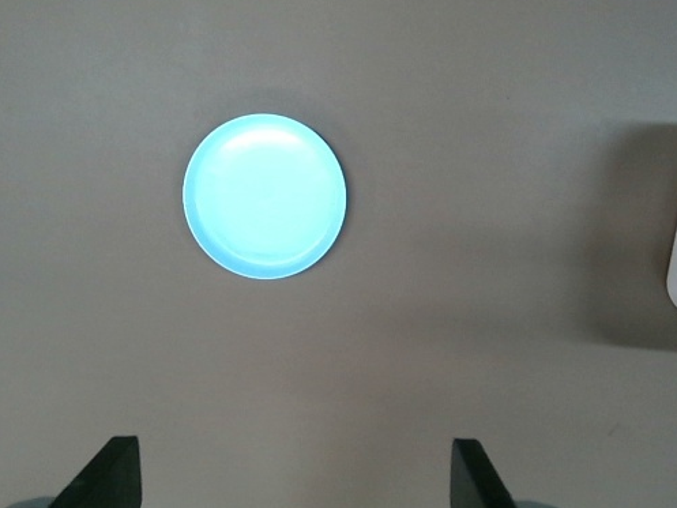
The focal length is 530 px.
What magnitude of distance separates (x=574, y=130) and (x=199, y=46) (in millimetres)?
422

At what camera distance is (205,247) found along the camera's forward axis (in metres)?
0.604

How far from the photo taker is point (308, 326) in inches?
25.01

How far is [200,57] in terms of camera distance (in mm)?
585

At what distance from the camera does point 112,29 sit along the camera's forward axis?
583 mm

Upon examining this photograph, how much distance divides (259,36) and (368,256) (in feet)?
0.894

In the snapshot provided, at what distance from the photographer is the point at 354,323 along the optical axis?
0.633 m

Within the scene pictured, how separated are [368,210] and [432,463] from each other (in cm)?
33.1

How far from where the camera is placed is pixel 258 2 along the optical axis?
57.3 centimetres

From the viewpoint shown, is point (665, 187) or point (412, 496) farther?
point (412, 496)

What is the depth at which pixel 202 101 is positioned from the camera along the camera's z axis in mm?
593

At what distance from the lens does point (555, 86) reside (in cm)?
57.9

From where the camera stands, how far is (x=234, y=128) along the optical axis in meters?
0.586

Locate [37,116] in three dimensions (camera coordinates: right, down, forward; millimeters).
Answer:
(-347, -159, 602)

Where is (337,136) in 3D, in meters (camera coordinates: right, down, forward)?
(-0.002, -0.131, 0.595)

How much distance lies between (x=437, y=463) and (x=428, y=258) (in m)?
0.265

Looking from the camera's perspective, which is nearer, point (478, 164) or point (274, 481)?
point (478, 164)

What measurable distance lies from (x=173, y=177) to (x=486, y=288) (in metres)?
0.386

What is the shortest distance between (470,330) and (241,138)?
0.347 metres

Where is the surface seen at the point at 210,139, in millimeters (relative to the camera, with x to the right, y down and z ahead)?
(-142, -126, 585)

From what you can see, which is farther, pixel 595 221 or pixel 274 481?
pixel 274 481
